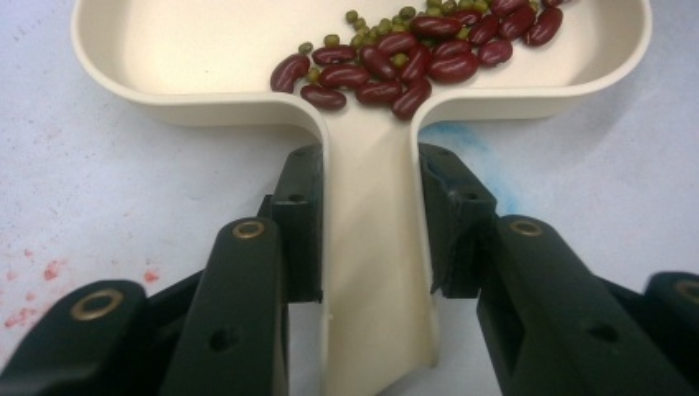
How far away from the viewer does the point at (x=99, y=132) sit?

about 12.5 cm

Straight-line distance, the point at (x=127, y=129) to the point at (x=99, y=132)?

about 1.0 cm

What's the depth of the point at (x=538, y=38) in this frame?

about 10.8 cm

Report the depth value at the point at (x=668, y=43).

about 12.8 cm

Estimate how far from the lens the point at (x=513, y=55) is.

about 11.1 cm

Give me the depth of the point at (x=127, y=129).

about 12.5 cm

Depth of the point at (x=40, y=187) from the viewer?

about 12.1 cm

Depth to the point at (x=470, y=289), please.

about 7.0 cm

